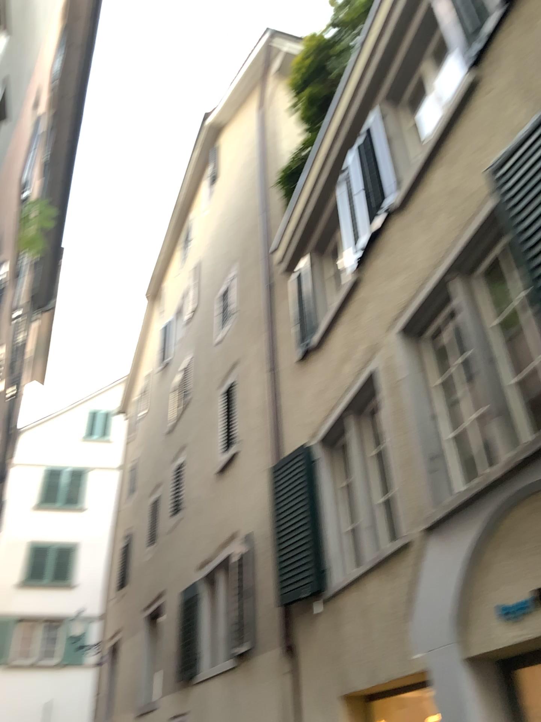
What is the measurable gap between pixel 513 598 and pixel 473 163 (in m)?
2.87

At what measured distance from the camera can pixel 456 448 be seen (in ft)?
14.3

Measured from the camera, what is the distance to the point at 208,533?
417 centimetres

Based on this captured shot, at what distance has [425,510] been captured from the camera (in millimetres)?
4449

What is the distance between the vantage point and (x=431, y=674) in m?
4.10

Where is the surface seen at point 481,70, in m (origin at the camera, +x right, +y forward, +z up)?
(1.54, 4.43, 2.11)

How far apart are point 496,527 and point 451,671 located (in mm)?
1039

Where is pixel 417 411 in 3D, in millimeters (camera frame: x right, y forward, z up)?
(1131, 4699, -409)

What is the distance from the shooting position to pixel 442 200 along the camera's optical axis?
470 cm

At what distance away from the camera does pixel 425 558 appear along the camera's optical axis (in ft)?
14.0

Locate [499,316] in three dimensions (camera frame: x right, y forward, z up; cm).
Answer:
(153, 407, 29)

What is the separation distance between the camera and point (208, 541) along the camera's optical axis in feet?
13.4

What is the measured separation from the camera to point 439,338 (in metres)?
4.71

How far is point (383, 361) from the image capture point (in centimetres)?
500
